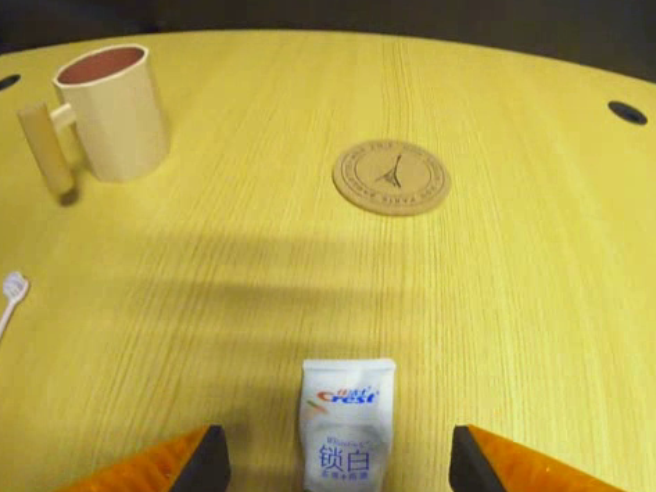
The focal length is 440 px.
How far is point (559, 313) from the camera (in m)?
0.27
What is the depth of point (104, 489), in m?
0.09
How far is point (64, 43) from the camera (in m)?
0.56
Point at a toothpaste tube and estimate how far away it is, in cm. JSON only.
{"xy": [340, 488], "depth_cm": 17.6}
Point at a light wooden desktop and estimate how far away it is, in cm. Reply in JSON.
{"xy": [558, 315], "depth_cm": 26.7}
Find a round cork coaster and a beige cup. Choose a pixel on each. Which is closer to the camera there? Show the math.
Round cork coaster: at (391, 178), depth ~ 36.0 cm
Beige cup: at (114, 110), depth ~ 30.2 cm
Compare the depths: 30.2 < 36.0
Closer to the camera: beige cup
